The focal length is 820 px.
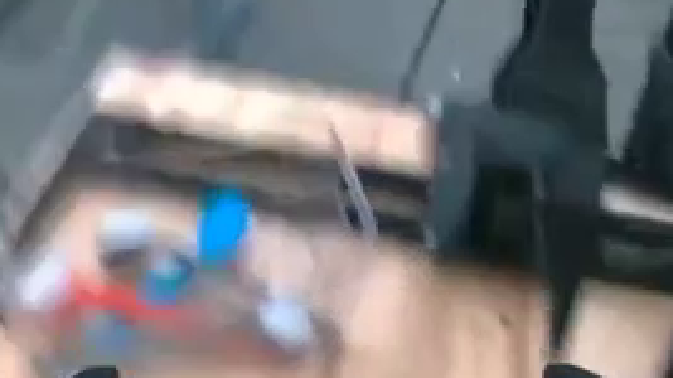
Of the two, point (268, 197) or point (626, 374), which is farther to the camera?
point (268, 197)

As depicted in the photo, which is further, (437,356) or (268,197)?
(268,197)

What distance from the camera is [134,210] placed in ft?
2.241

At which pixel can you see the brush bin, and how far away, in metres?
(170, 286), 0.600 metres

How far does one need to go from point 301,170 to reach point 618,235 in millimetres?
270

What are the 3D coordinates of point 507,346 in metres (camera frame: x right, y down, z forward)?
(0.127, 0.119, 0.615)

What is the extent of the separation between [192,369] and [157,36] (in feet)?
6.790

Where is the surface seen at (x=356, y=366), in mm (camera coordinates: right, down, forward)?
(14, 129, 587)

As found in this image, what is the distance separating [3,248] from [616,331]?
1.531 ft

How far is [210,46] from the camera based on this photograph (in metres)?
2.419

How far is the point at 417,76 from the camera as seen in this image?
248.6 centimetres

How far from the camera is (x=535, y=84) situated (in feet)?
1.924

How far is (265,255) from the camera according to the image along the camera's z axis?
2.150 ft

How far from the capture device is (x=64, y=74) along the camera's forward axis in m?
2.303

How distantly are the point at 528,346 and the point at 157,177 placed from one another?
33.5 cm

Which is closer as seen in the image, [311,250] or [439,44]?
[311,250]

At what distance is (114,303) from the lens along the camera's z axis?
57.0 cm

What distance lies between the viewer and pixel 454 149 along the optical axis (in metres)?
0.733
